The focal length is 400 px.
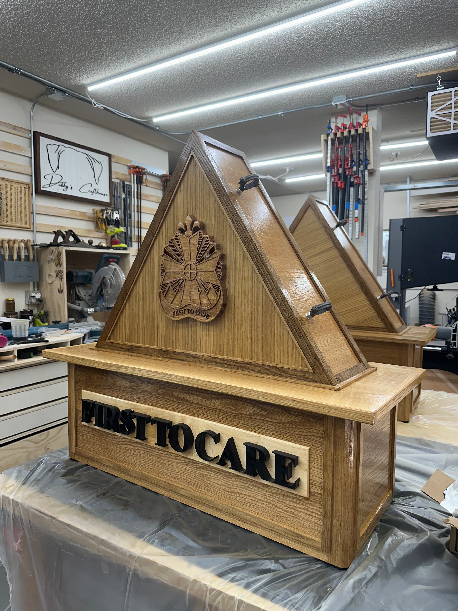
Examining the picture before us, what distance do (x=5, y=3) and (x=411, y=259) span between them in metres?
3.83

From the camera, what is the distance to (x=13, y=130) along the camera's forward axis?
3.61 metres

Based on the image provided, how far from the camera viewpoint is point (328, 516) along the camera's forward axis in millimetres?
899

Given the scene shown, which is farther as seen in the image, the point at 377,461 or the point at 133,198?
the point at 133,198

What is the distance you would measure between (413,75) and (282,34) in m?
1.36

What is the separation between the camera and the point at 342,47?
9.80 ft

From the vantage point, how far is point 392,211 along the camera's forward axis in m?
8.24

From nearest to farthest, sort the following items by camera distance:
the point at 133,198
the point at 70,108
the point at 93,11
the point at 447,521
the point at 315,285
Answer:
the point at 447,521
the point at 315,285
the point at 93,11
the point at 70,108
the point at 133,198

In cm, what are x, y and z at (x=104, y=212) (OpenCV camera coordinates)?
(-139, -105, 452)

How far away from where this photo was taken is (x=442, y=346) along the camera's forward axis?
4.02 meters

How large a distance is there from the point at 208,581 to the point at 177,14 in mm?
3016

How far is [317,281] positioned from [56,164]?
3.68 m

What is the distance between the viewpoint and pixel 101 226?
177 inches

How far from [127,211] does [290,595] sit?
4649 mm

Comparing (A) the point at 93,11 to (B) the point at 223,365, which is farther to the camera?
(A) the point at 93,11

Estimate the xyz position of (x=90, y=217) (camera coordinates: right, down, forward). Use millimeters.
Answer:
(-1526, -970, 4453)

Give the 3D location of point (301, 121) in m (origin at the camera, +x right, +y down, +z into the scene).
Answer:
(0.81, -2.05, 4.51)

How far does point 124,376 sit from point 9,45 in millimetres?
2911

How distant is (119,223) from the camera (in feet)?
15.2

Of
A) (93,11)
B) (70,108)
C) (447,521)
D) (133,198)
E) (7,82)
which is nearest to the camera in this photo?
(447,521)

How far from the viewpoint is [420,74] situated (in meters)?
3.41

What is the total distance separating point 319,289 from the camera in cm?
119

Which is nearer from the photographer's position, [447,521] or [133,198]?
[447,521]
